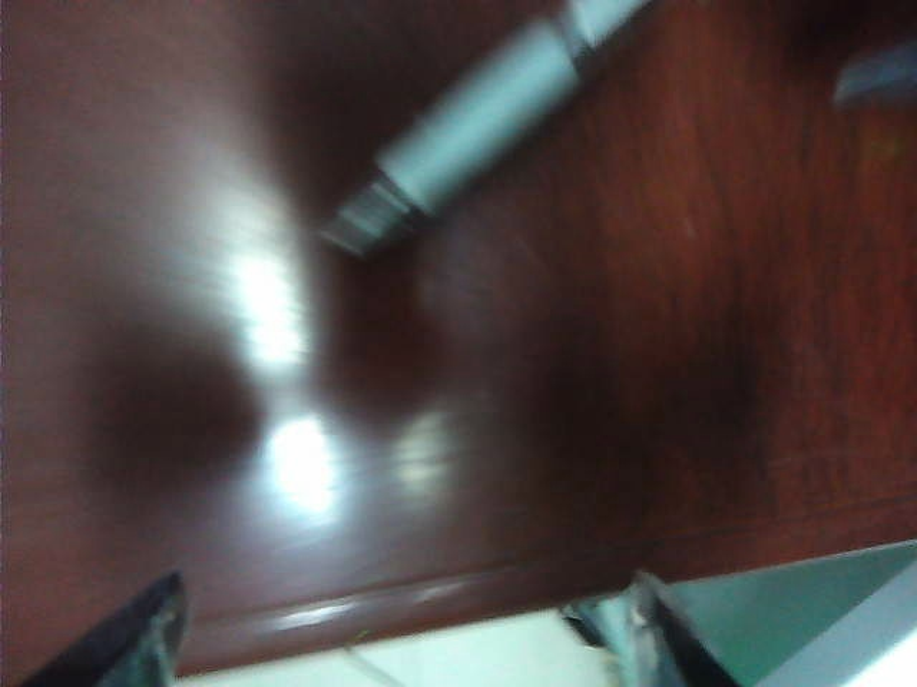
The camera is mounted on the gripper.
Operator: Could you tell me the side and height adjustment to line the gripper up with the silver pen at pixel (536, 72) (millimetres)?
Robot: right 21 mm / up 64 mm
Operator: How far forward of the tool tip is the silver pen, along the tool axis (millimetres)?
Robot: 73 mm
